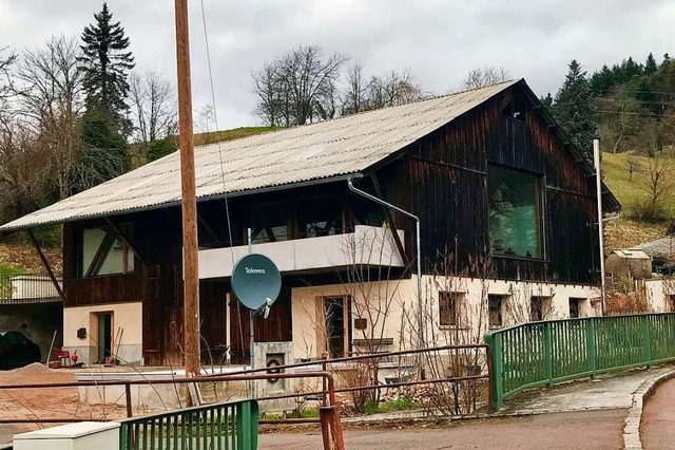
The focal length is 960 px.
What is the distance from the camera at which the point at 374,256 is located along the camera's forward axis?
2606 cm

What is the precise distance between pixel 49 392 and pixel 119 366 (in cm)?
686

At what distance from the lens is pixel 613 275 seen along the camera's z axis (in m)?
46.5

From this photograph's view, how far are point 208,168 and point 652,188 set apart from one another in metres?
45.4

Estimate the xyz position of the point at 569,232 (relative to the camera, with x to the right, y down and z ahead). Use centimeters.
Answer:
(829, 28, 3450)

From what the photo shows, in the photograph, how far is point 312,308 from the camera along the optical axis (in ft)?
94.6

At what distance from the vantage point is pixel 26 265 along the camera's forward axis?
52.7 metres

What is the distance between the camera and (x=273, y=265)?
56.8 feet

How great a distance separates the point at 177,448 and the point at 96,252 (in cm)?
2928

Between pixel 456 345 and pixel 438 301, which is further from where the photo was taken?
pixel 438 301

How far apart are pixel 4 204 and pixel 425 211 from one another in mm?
34093

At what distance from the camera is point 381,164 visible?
25500mm

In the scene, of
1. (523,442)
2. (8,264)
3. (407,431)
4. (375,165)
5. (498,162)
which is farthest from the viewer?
(8,264)

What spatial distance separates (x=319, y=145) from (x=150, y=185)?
7.41m

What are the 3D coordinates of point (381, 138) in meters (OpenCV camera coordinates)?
(1.32, -2.60, 29.14)

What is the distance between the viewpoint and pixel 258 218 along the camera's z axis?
30.0 metres

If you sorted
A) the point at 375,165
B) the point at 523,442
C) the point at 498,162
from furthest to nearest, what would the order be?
the point at 498,162, the point at 375,165, the point at 523,442

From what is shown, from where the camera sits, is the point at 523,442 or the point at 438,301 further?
the point at 438,301

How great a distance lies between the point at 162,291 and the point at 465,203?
35.7 feet

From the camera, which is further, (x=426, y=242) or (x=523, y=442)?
(x=426, y=242)

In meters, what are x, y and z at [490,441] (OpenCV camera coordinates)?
(1.89, 2.66, 11.90)

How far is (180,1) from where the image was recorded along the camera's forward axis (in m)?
18.2

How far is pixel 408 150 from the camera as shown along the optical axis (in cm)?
2755
